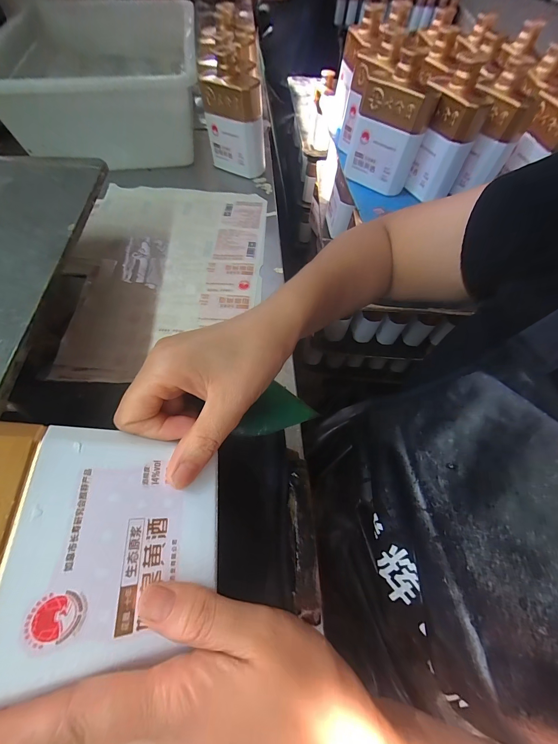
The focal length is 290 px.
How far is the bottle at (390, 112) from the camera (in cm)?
47.9
